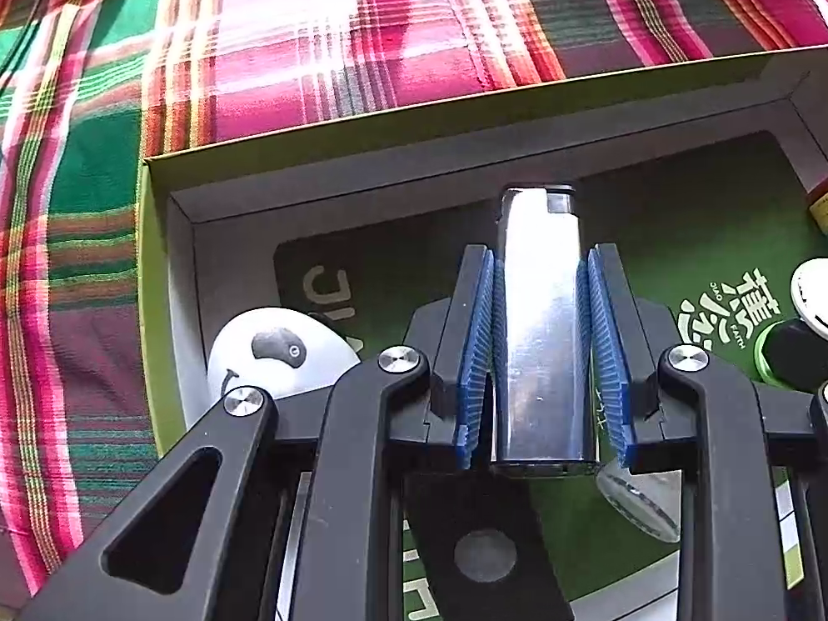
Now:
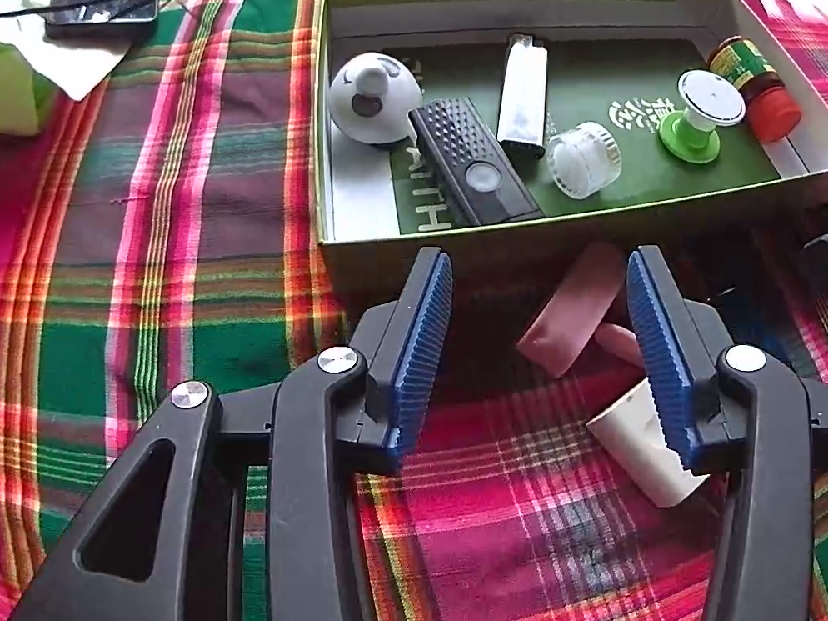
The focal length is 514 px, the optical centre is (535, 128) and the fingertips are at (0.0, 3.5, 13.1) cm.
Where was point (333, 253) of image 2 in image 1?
out of view
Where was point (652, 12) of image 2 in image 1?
[719, 100]
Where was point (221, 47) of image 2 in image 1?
[40, 253]
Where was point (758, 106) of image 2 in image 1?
out of view
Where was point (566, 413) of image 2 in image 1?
out of view
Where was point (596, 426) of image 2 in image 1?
out of view
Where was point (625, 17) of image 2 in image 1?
[679, 113]
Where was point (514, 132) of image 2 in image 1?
[529, 440]
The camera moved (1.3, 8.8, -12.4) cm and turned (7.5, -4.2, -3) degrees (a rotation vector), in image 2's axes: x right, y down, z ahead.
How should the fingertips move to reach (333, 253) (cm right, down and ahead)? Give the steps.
In image 1: out of view, so can't triangulate
Depth by eye ≈ 14.4 cm
Right of the camera ≈ -6.1 cm
Down from the camera ≈ 3.8 cm
Offset = (right, down, depth) − fingertips = (-6.1, 3.8, 14.4) − (0.0, 3.5, 13.1) = (-6.1, 0.3, 1.3) cm
If I closed now, would that point be between the fingertips? no
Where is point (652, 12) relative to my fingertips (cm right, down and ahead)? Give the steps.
In image 1: (719, 100)
Lens distortion: small
Without the rotation = (719, 100) rotated by (-7.5, 4.2, 3) degrees = (763, 179)
Disparity in y = 179 − 12 = 167 px
Pixels from centre = 179 − 128 = 51 px
Depth = (focal length × move down − pixels from centre × move ahead) / disparity = (514 × 8.8 − 51 × (-12.4)) / 167 = (4523.2 − (-632.4)) / 167 = 5155.6 / 167 = 30.9 cm
Right of the camera ≈ 7.3 cm
Down from the camera ≈ -7.2 cm
Offset = (right, down, depth) − fingertips = (7.3, -7.2, 30.9) − (0.0, 3.5, 13.1) = (7.3, -10.7, 17.8) cm
If I closed now, would that point be between the fingertips? no
